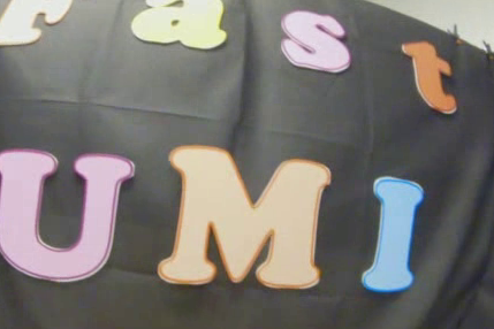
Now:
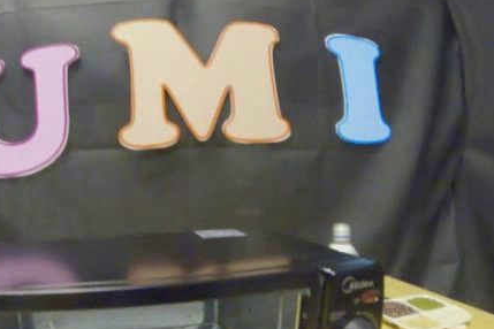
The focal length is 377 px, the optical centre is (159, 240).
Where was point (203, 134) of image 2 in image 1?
[237, 275]
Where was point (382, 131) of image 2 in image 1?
[405, 280]
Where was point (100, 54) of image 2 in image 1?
[154, 172]
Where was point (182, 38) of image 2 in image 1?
[237, 171]
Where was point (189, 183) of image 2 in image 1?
[216, 317]
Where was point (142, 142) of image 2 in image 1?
[179, 277]
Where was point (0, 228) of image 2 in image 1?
[30, 325]
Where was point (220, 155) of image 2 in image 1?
[250, 294]
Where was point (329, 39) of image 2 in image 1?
[378, 183]
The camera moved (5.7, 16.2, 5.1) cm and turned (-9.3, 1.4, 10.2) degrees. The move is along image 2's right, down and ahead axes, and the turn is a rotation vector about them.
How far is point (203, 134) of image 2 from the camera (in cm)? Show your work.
In image 1: (237, 275)
Lens distortion: too large to triangulate
Depth ≈ 71.2 cm
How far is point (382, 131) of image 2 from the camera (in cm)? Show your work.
In image 1: (405, 280)
Lens distortion: too large to triangulate
Depth ≈ 73.8 cm
